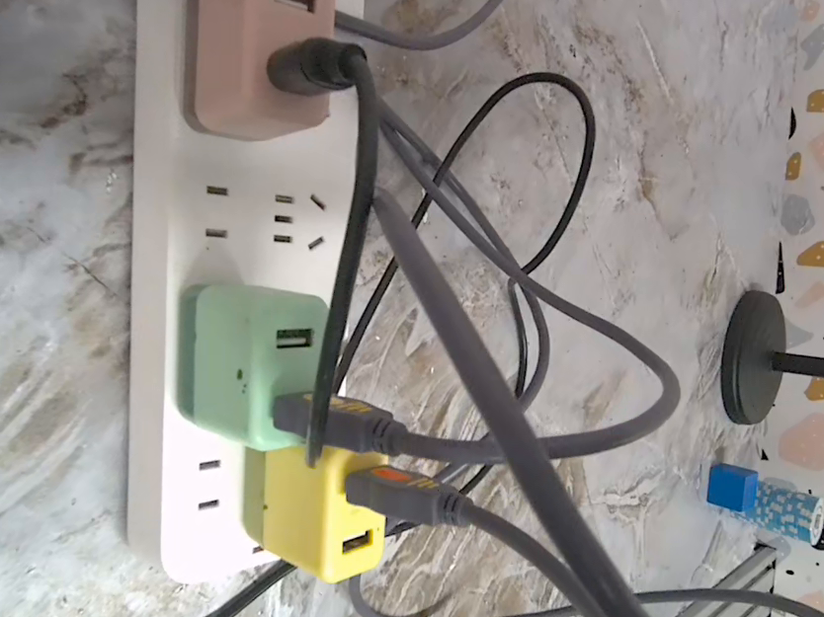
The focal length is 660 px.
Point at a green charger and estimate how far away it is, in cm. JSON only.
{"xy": [249, 331], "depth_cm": 17.9}
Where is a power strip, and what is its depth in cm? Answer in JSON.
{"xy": [236, 207], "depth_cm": 21.9}
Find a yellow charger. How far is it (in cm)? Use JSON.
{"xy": [322, 532], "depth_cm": 20.0}
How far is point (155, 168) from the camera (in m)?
0.206
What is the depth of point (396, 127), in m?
0.295
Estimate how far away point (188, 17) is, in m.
0.201
